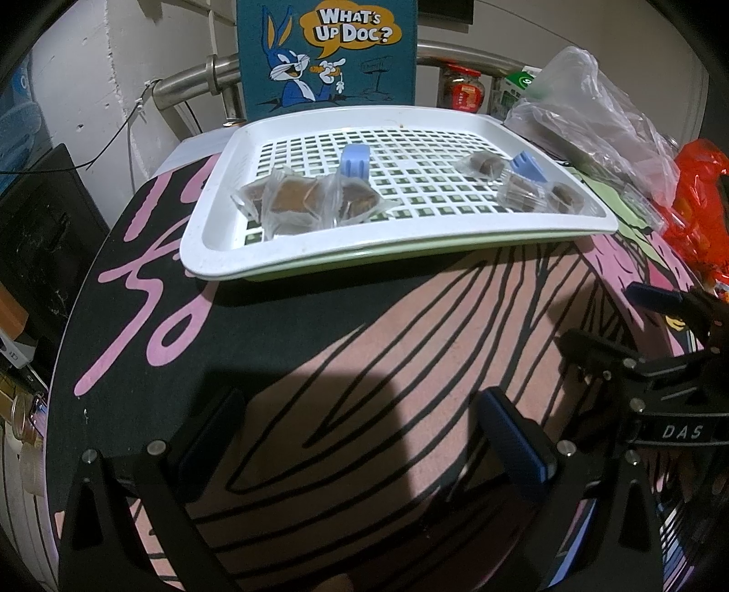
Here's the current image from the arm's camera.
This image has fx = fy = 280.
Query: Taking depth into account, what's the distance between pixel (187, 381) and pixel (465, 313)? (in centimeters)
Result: roughly 14.6 centimetres
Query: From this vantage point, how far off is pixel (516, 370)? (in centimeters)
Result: roughly 11.9 centimetres
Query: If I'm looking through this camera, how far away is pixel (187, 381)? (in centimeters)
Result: roughly 11.5 centimetres
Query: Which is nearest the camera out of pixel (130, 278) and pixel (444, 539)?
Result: pixel (444, 539)
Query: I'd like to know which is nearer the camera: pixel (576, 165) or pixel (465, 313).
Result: pixel (465, 313)
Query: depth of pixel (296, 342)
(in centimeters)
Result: roughly 12.9 centimetres
